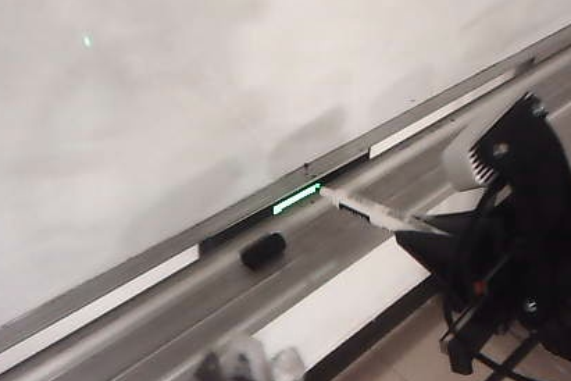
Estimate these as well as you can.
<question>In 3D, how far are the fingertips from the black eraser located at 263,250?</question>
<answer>376 millimeters</answer>
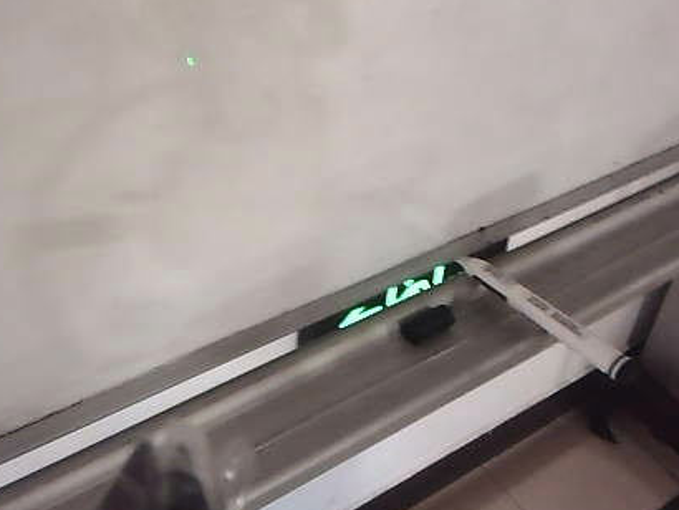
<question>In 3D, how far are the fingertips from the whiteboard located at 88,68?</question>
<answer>210 millimeters</answer>
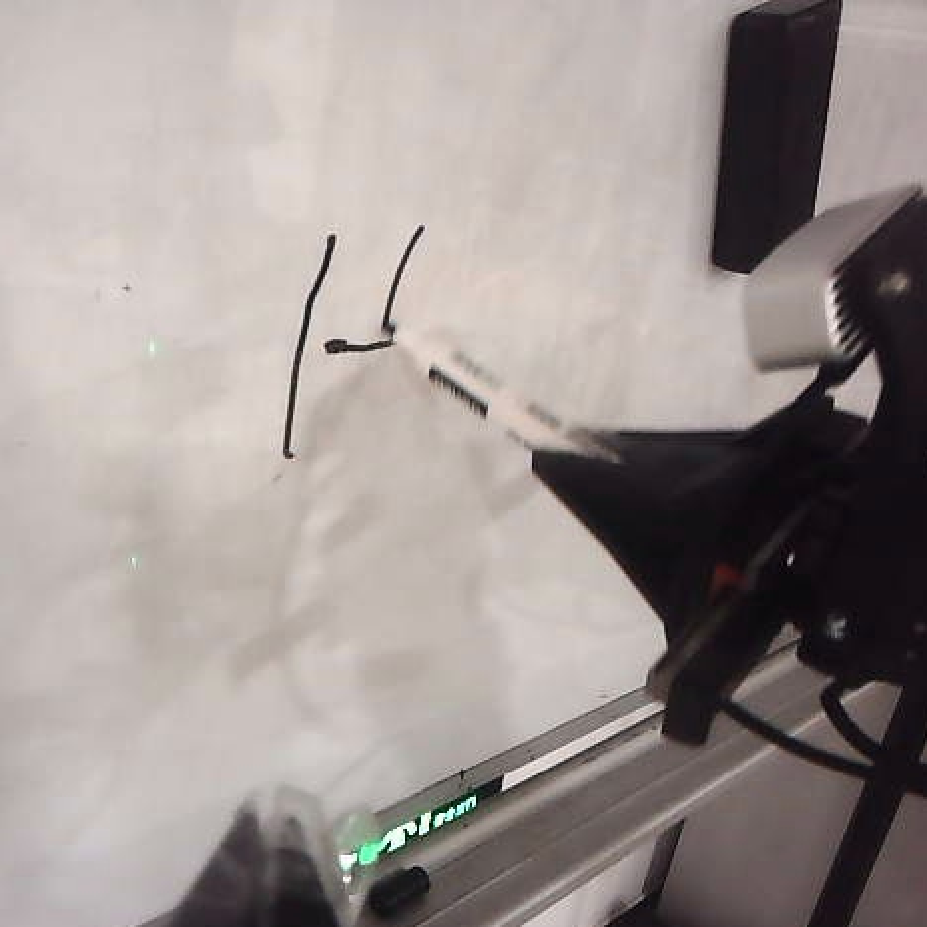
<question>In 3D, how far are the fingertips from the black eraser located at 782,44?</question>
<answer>423 millimeters</answer>
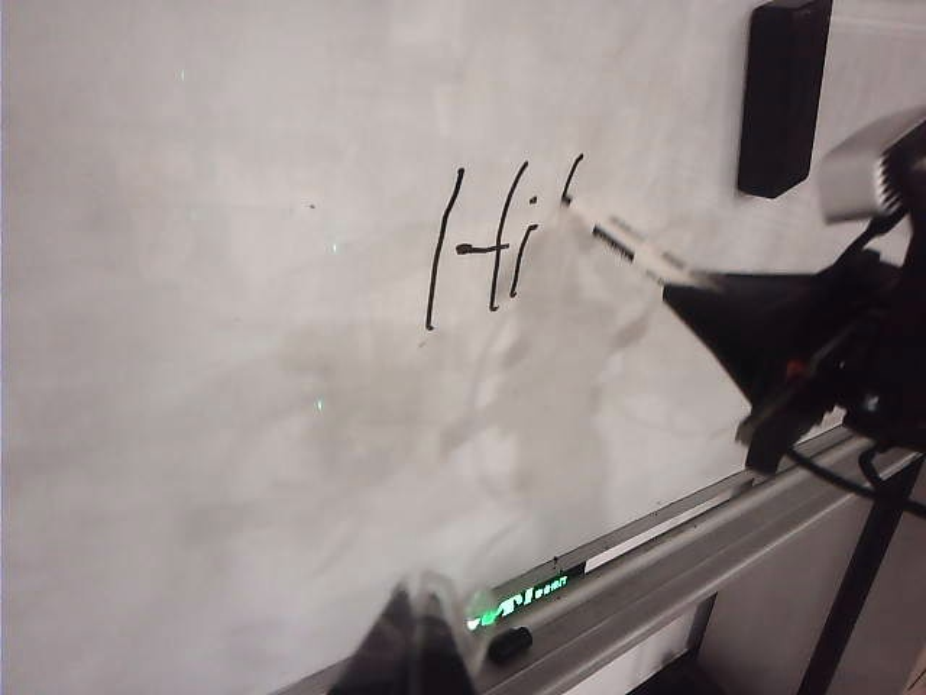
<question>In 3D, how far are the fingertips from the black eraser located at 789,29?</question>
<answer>422 millimeters</answer>
